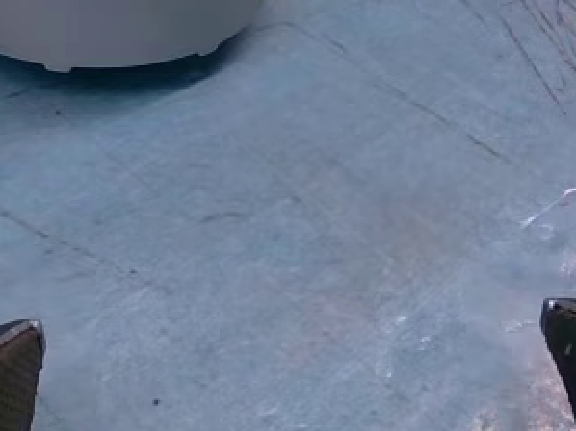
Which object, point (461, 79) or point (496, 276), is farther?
point (461, 79)

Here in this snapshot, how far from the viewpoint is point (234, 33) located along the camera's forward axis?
17.7cm

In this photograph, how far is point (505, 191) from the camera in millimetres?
169

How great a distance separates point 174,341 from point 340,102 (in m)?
0.08

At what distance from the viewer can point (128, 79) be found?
0.17 metres

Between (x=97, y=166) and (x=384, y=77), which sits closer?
(x=97, y=166)

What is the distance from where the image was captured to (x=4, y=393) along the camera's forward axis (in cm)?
8.8

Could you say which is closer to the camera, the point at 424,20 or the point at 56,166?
the point at 56,166

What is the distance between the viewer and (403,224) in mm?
156

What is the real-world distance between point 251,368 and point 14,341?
4.4cm

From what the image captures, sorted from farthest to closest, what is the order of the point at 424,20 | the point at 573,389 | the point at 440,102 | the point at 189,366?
the point at 424,20 > the point at 440,102 > the point at 189,366 > the point at 573,389

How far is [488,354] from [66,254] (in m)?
0.08

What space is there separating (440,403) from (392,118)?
75mm

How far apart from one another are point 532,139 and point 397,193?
42mm

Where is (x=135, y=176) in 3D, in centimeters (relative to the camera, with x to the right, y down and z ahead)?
(-3.1, -0.8, 15.2)

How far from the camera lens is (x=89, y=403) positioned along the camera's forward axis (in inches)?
4.55

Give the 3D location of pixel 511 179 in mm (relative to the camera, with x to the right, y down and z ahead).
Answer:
(49, -8, 172)

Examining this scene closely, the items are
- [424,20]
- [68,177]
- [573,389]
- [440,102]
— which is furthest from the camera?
[424,20]

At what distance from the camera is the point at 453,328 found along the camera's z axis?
0.14 m

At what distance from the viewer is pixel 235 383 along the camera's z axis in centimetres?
12.3

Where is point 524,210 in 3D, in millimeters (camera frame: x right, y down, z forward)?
(50, -1, 165)

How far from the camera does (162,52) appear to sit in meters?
0.17
